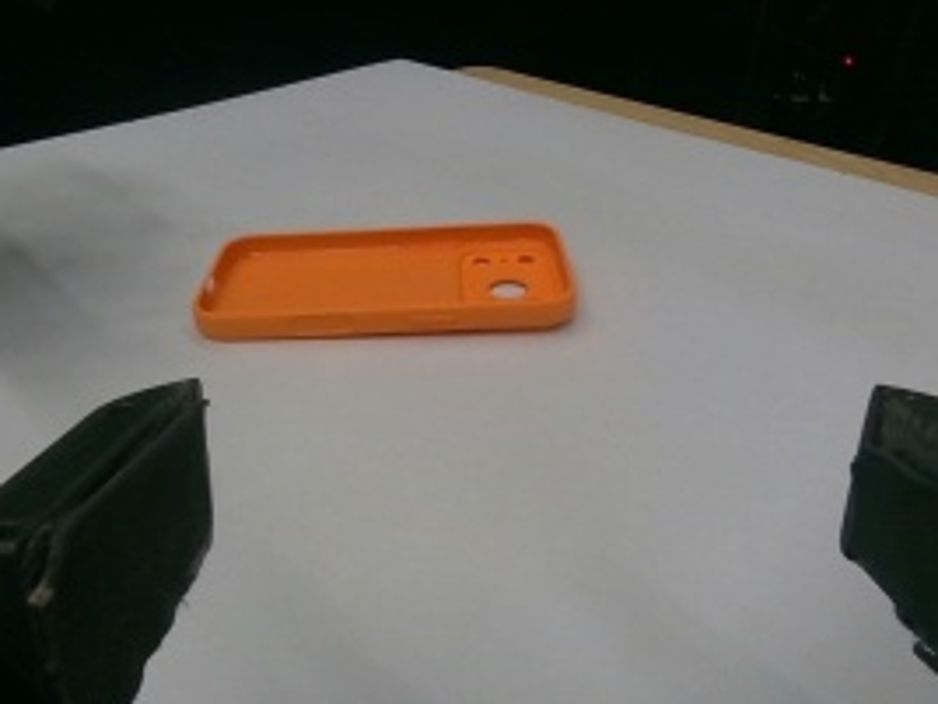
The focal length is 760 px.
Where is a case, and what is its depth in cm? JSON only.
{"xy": [393, 281], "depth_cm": 33.2}
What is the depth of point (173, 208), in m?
0.410
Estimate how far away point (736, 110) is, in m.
1.528
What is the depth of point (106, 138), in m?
0.512
